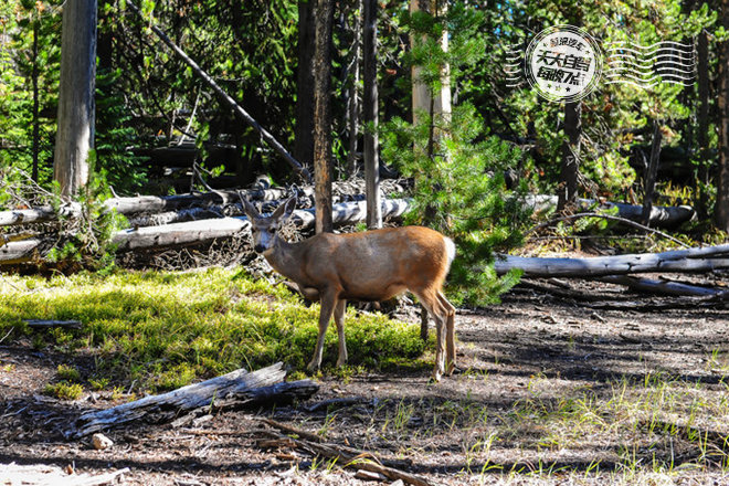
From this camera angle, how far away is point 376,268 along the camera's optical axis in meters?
7.78

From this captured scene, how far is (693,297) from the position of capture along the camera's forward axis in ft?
39.3

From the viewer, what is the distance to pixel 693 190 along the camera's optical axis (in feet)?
65.9

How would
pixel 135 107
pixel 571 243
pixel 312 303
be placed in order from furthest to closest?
pixel 135 107, pixel 571 243, pixel 312 303

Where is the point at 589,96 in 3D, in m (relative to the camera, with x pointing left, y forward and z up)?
(-4.27, 14.45, 2.78)

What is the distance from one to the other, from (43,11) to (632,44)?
1044 cm

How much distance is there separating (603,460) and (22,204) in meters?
8.88

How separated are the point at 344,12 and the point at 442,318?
1098 cm

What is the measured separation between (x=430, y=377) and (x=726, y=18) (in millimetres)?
13658

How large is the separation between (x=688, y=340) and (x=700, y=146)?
475 inches

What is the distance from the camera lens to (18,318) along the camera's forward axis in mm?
8117

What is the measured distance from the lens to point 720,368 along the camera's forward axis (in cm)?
834

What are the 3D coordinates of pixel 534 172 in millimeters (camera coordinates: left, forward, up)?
(-3504, 15711, 1449)

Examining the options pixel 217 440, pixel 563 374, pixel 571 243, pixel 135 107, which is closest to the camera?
pixel 217 440

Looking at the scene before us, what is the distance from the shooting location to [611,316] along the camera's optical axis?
11227mm

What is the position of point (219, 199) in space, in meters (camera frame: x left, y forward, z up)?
(2.52, 13.16, 0.76)

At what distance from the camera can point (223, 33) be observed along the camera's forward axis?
17.6 meters

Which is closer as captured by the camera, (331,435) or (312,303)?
(331,435)

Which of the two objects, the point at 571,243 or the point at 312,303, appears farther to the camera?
the point at 571,243

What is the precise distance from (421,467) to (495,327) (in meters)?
4.74

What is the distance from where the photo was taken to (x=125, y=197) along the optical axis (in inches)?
496

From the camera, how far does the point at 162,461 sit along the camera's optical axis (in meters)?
5.50

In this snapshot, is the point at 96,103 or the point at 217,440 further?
the point at 96,103
